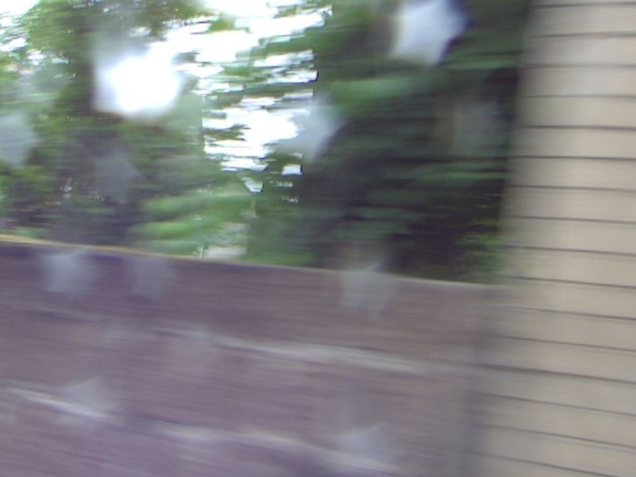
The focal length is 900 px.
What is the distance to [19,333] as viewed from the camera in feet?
10.0

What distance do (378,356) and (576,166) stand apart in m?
0.69

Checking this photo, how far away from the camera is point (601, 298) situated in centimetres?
250

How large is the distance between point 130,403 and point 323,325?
70cm

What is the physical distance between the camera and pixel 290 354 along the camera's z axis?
2725 millimetres

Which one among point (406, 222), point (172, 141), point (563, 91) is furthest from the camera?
point (172, 141)

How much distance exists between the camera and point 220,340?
2.79 m

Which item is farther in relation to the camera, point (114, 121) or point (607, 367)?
point (114, 121)

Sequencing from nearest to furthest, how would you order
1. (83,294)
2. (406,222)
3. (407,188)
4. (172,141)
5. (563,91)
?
(563,91) < (83,294) < (407,188) < (406,222) < (172,141)

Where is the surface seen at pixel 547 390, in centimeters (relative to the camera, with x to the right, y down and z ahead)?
(58, 39, 249)

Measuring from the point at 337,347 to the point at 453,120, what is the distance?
1.00 m

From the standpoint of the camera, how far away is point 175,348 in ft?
9.37

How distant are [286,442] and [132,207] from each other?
364 cm

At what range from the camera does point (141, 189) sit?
20.2ft

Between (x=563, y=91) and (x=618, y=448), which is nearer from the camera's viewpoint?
(x=618, y=448)

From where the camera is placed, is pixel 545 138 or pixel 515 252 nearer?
pixel 545 138

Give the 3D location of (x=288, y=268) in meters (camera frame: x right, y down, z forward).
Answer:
(-0.11, 0.10, 3.16)

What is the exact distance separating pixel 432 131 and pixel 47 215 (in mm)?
3332

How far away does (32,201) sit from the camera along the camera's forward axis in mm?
5829

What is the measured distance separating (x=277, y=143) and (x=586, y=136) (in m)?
1.72

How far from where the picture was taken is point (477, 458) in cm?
248

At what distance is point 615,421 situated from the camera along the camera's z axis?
245 centimetres

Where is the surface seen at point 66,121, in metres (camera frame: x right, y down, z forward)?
(-1.80, -0.82, 6.33)
